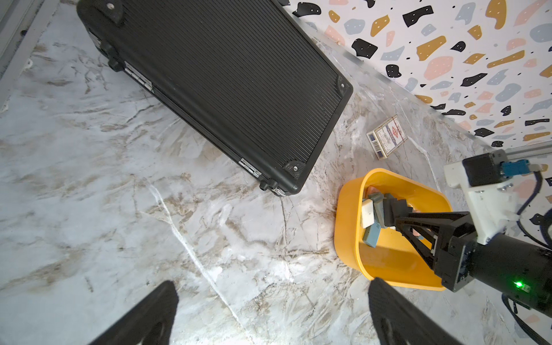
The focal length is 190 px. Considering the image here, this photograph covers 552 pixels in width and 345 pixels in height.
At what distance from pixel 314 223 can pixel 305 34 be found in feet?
0.90

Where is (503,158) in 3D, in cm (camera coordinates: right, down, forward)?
(24.4, -2.1, 20.4)

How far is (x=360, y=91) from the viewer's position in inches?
16.06

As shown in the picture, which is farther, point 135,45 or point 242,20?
point 242,20

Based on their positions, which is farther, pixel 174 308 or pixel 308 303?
pixel 308 303

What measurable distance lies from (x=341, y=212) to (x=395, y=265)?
174mm

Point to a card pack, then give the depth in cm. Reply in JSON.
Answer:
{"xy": [386, 136], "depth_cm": 39.6}

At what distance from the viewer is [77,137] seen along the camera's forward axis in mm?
222

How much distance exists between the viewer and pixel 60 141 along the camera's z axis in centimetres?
21.6

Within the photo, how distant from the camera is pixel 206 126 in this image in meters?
0.23

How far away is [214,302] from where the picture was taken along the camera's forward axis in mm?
253

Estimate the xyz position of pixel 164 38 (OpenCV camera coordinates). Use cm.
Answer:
(-12.0, -14.6, 21.4)

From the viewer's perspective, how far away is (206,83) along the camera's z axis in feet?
0.74

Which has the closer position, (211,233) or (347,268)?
(211,233)

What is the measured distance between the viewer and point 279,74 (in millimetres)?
264

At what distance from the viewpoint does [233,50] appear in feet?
0.80

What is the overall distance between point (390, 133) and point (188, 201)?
0.40m

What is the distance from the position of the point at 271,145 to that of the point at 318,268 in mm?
205
